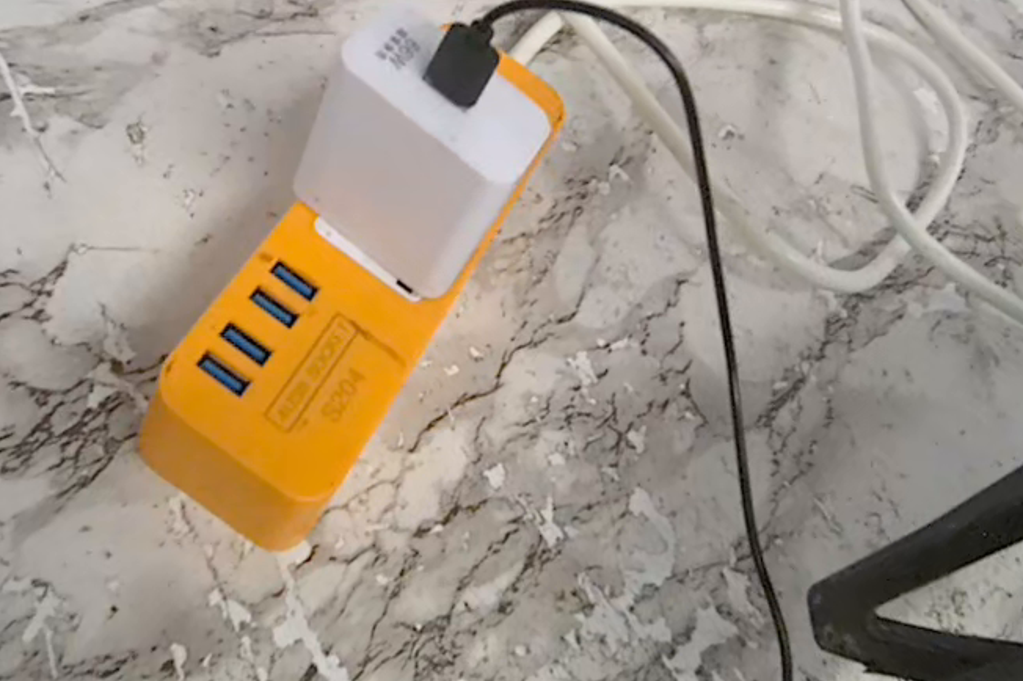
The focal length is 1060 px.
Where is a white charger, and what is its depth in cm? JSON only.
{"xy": [410, 171], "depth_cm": 25.2}
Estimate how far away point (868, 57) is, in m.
0.472
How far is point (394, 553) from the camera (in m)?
0.274
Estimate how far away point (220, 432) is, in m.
0.239
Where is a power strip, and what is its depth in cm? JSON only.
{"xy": [261, 407], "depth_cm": 24.7}
